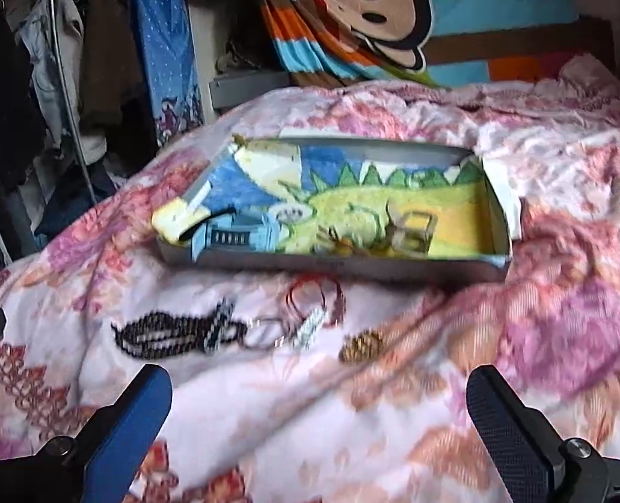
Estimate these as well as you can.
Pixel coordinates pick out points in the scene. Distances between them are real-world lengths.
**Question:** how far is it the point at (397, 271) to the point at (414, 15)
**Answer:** about 1547mm

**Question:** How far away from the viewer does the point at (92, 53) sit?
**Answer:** about 877mm

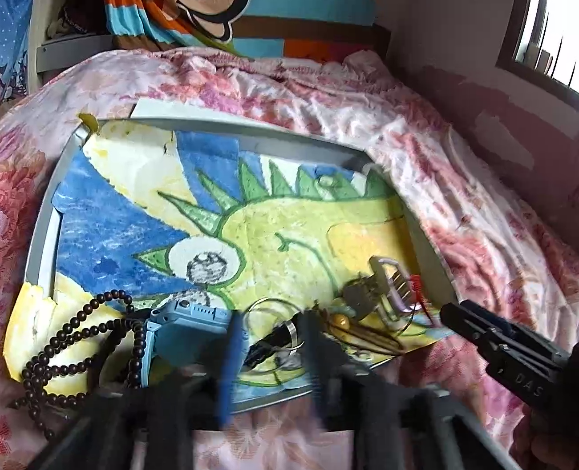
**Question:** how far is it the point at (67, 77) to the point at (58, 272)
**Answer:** about 473mm

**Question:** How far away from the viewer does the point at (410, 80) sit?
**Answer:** about 1353mm

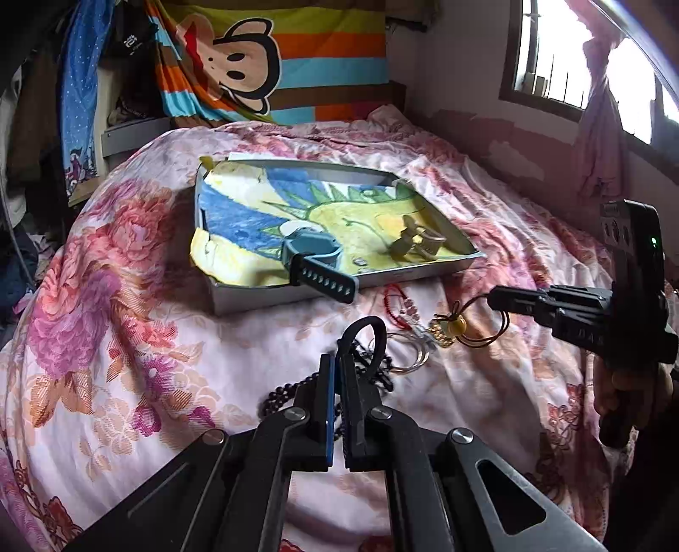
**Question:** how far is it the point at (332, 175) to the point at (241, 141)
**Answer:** about 248mm

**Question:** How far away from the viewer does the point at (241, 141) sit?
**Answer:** about 472mm

